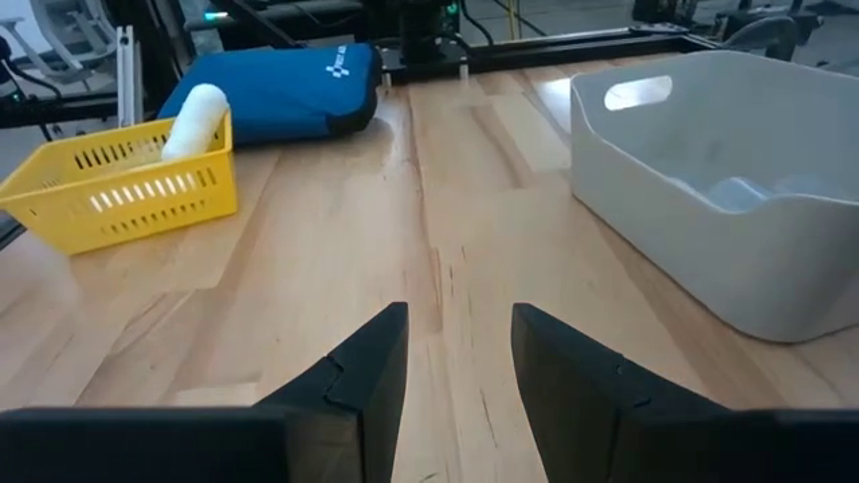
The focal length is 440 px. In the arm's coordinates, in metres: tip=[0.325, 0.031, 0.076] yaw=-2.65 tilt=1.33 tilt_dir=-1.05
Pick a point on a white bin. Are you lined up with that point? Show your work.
White bin: pixel (726, 188)
Where the gripper would land if lowered straight down: below the image
Gap right in the image ≈ 0.171 m
Gap up in the image ≈ 0.163 m
Image right, in the arm's axes = (cos(yaw), sin(yaw)) = (cos(-2.65), sin(-2.65)) = (-0.882, -0.472)
Image up, in the arm's axes = (-sin(yaw), cos(yaw)) = (0.472, -0.882)
Move = gap right × image right + gap up × image up = 0.171 × (-0.882, -0.472) + 0.163 × (0.472, -0.882) = (-0.074, -0.224) m
Goal = tip + move = (0.325, 0.031) + (-0.074, -0.224) = (0.251, -0.193) m
Length of the move = √((-0.074)² + (-0.224)²) = 0.236 m
Lined up (within 0.02 m)? 0.236 ≥ 0.02, so no
